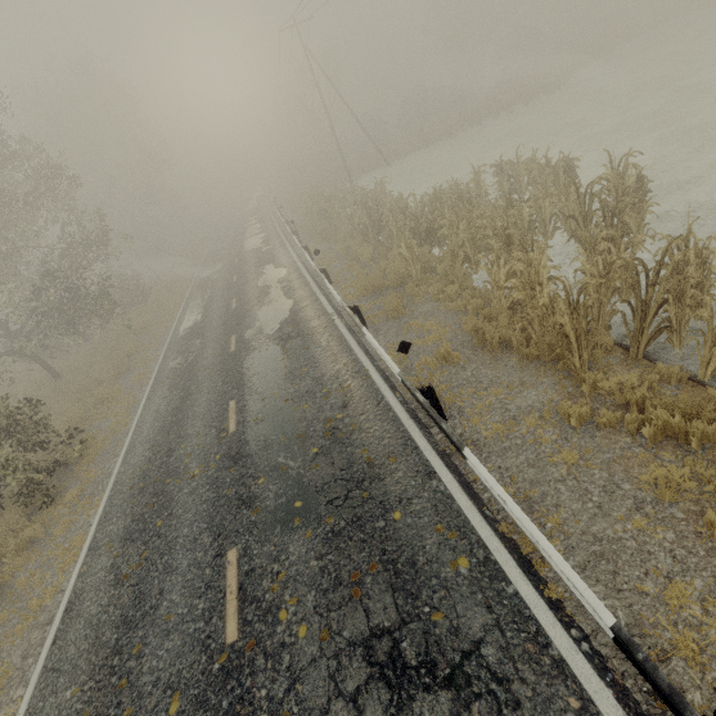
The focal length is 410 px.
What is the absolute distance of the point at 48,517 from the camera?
10829 mm

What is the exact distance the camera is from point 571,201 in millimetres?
11313

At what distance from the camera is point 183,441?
10.5m

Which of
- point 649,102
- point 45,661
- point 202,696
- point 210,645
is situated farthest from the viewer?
point 649,102

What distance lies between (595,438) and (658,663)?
9.30 ft

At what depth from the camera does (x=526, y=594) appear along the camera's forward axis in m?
4.52

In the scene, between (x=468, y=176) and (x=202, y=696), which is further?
(x=468, y=176)

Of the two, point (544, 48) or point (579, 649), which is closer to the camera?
point (579, 649)

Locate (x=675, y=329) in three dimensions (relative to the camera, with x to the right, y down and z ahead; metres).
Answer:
(5.18, -0.45, 6.72)

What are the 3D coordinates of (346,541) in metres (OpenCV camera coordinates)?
(-0.17, 2.70, 5.97)

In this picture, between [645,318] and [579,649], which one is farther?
[645,318]

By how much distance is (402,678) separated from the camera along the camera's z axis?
14.0ft

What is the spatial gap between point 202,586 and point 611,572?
18.7 ft

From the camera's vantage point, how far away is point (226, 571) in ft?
21.0

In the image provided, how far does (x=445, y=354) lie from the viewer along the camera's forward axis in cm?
890

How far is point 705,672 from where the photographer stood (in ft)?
11.7

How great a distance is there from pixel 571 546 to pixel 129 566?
748 cm

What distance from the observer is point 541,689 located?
3.79 meters

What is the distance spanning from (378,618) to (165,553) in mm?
4511

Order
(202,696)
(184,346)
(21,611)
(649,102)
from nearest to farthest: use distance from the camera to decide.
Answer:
1. (202,696)
2. (21,611)
3. (184,346)
4. (649,102)

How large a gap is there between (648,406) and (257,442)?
716cm

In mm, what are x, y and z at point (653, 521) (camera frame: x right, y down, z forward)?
(3438, 1904, 4741)
